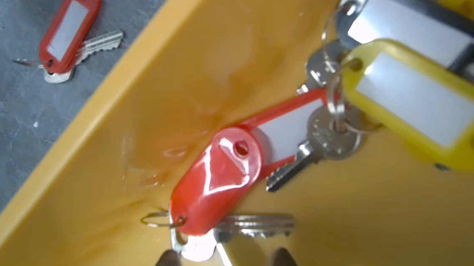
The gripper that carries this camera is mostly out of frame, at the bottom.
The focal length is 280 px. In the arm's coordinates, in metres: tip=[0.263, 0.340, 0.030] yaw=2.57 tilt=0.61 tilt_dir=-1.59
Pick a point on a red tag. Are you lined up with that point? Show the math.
Red tag: pixel (221, 176)
Spot straight below the gripper: (240, 238)
Gap right in the image: about -0.004 m
Gap up in the image: about 0.023 m
Image right, in the arm's axes = (cos(yaw), sin(yaw)) = (cos(2.57), sin(2.57)) = (-0.841, 0.541)
Image up, in the arm's axes = (-sin(yaw), cos(yaw)) = (-0.541, -0.841)
Move = gap right * image right + gap up * image up = -0.004 * (-0.841, 0.541) + 0.023 * (-0.541, -0.841) = (-0.009, -0.022) m
Goal = tip + move = (0.263, 0.340) + (-0.009, -0.022) = (0.254, 0.318) m
Length of the move = sqrt((-0.009)^2 + (-0.022)^2) = 0.024 m
Lined up (within 0.02 m)? 0.024 >= 0.02, so no
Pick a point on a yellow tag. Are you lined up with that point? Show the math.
Yellow tag: pixel (458, 122)
Spot straight below the gripper: (240, 238)
Gap right in the image: about 0.066 m
Gap up in the image: about 0.044 m
Image right, in the arm's axes = (cos(yaw), sin(yaw)) = (cos(2.57), sin(2.57)) = (-0.841, 0.541)
Image up, in the arm's axes = (-sin(yaw), cos(yaw)) = (-0.541, -0.841)
Move = gap right * image right + gap up * image up = 0.066 * (-0.841, 0.541) + 0.044 * (-0.541, -0.841) = (-0.079, -0.001) m
Goal = tip + move = (0.263, 0.340) + (-0.079, -0.001) = (0.184, 0.339) m
Length of the move = sqrt((-0.079)^2 + (-0.001)^2) = 0.079 m
Lined up (within 0.02 m)? 0.079 >= 0.02, so no
